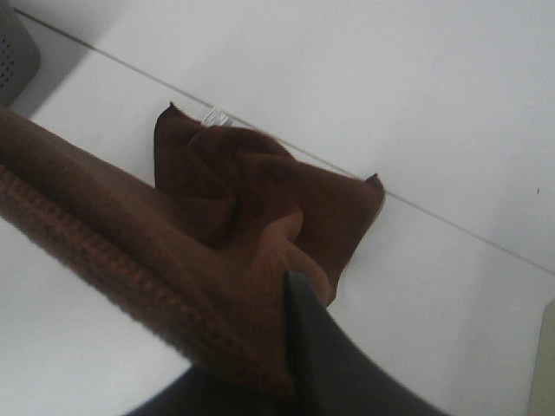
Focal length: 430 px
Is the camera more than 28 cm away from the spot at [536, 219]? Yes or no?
yes

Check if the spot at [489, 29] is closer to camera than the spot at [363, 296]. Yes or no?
no

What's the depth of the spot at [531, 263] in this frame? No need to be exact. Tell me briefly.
Roughly 53 cm from the viewpoint.

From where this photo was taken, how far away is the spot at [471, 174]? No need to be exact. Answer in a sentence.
The spot at [471, 174] sits about 56 cm away.

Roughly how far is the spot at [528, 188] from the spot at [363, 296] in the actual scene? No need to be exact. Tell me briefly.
Best guess: 26 cm.

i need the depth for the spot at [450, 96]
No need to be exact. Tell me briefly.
Somewhere near 60 cm.

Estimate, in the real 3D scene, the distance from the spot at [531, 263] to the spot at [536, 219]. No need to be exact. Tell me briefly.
Just about 6 cm.

